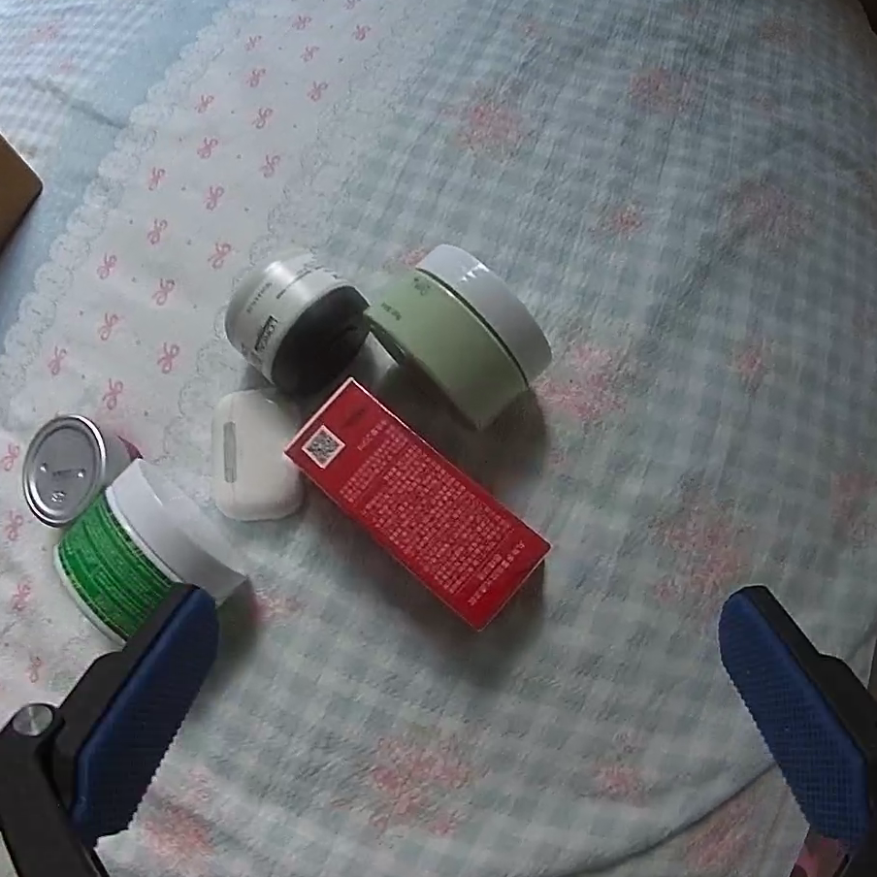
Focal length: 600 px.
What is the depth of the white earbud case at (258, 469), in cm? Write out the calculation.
Physical size ~ 5.8 cm
Edge pixels: (258, 389), (258, 521)
Size in pixels = 521 - 389 = 132 px
Depth = focal length * physical size / size in pixels = 600 * 5.8 / 132 = 26.4 cm
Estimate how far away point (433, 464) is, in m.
0.222
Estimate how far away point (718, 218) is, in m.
0.291
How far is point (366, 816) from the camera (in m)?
0.215
